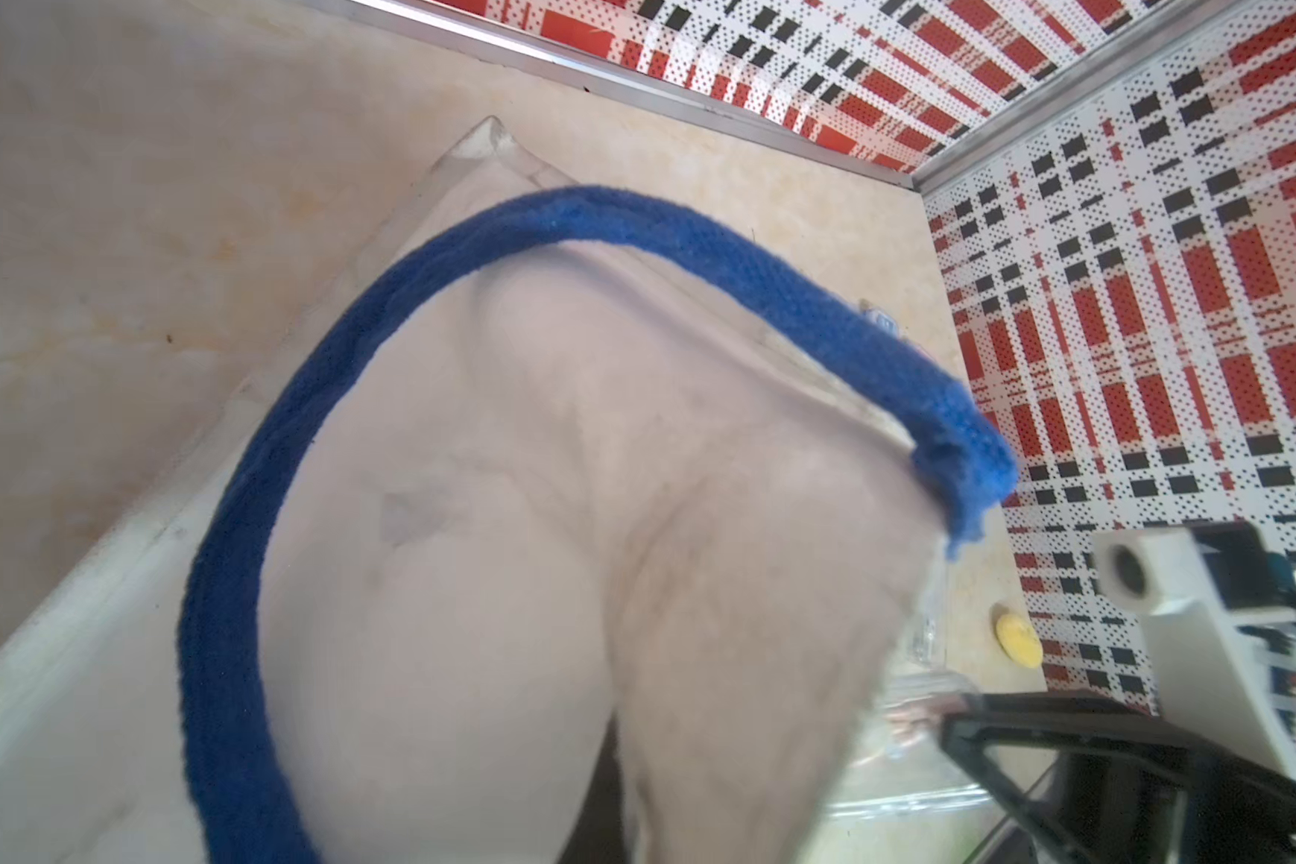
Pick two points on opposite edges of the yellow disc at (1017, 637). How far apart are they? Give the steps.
Real size ≈ 7.1 cm
Opposite edges: (1002, 615), (1037, 667)
Apparent size = √((1037 − 1002)² + (667 − 615)²) = 63 px
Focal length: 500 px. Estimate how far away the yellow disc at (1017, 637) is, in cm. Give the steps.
Depth = focal length × real size ÷ apparent size = 500 × 7.1 ÷ 63 = 56.3 cm
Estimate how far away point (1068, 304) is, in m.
0.651
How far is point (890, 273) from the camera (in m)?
0.647
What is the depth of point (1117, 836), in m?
0.186
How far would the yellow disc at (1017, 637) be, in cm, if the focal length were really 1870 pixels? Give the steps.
Depth = focal length × real size ÷ apparent size = 1870 × 7.1 ÷ 63 = 210.7 cm
